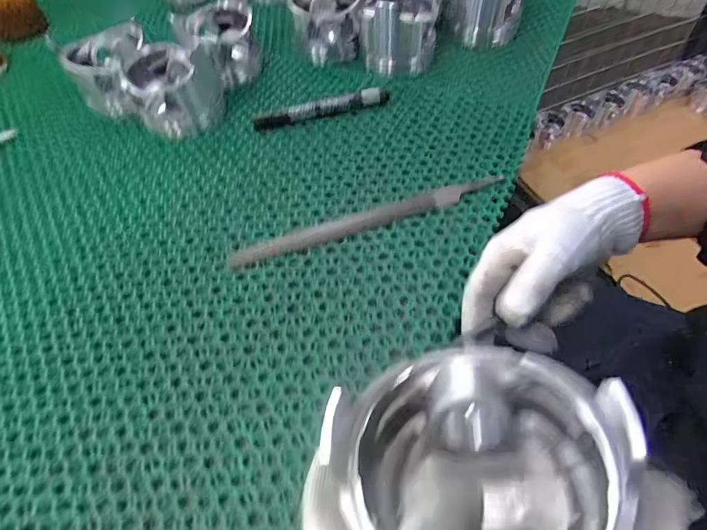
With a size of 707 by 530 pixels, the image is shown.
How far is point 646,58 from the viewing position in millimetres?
1067

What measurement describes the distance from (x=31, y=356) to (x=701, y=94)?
4.690ft

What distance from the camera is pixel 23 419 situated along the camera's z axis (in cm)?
27.7

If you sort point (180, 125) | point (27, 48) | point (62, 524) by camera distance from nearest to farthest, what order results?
point (62, 524) → point (180, 125) → point (27, 48)

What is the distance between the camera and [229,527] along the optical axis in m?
0.238

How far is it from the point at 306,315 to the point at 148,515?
0.152 meters

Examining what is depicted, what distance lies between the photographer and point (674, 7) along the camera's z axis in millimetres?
984

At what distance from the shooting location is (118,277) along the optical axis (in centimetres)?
33.9

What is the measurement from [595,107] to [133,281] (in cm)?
113.6

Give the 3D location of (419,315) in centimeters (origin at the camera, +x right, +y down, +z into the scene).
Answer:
(4.8, 3.7, 30.4)

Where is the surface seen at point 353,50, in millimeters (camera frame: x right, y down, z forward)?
(0, -247, 480)

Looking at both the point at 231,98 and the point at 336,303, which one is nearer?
the point at 336,303

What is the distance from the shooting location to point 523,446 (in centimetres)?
16.7

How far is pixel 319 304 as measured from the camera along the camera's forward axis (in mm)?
315

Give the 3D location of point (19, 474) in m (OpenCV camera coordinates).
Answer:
(-0.206, 0.129, 0.258)

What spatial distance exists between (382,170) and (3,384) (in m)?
0.335

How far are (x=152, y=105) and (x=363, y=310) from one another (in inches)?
11.73

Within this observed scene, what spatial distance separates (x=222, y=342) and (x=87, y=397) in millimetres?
94

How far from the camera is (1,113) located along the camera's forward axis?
464mm

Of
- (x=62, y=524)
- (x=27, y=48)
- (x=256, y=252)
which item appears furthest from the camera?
(x=27, y=48)

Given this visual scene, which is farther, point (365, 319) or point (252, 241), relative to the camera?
point (252, 241)

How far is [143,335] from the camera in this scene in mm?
307
